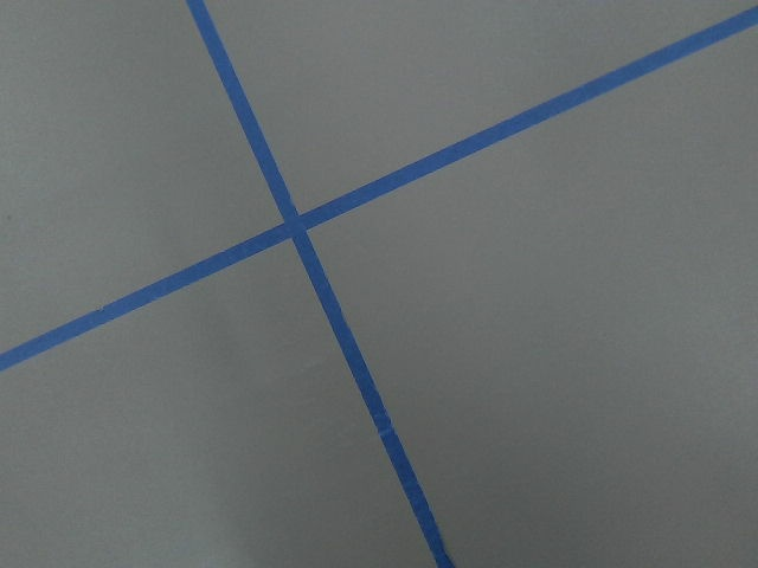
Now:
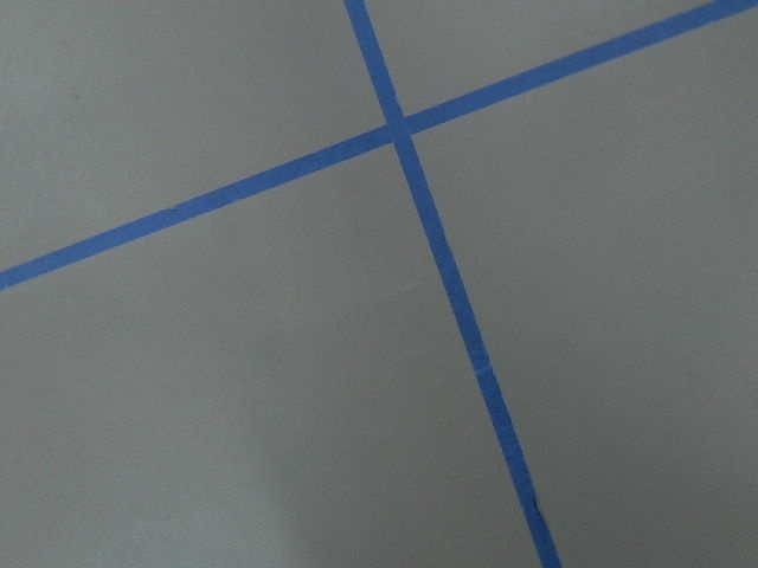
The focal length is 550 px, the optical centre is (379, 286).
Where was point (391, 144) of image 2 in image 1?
[290, 239]
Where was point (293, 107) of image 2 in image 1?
[201, 213]
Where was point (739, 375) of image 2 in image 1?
[608, 418]
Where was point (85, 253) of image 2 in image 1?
[25, 355]
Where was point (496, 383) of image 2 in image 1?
[399, 442]
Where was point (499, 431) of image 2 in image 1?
[405, 485]
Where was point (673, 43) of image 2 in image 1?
[521, 137]
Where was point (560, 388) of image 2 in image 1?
[455, 442]
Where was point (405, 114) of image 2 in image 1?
[300, 212]
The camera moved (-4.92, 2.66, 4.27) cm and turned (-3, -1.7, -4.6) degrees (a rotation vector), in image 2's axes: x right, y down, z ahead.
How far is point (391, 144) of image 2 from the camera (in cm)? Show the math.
Match in image 1: (290, 239)
Lens distortion: small
With the camera's turn undone = (290, 239) rotated by (3, 1.7, 4.6) degrees = (311, 204)
Parallax in x = 311 - 391 = -80 px
Pixels from centre = 311 - 379 = -68 px
Depth = (focal length * move right - pixels from centre * move ahead) / parallax = (550 * (-4.92) - (-68) * 4.27) / (-80) = (-2706 - (-290.36)) / (-80) = -2415.64 / (-80) = 30.2 cm
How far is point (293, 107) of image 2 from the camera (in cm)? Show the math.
Match in image 1: (201, 213)
Lens distortion: small
With the camera's turn undone = (201, 213) rotated by (3, 1.7, 4.6) degrees = (225, 171)
Parallax in x = 225 - 293 = -68 px
Pixels from centre = 225 - 379 = -154 px
Depth = (focal length * move right - pixels from centre * move ahead) / parallax = (550 * (-4.92) - (-154) * 4.27) / (-68) = (-2706 - (-657.58)) / (-68) = -2048.42 / (-68) = 30.1 cm
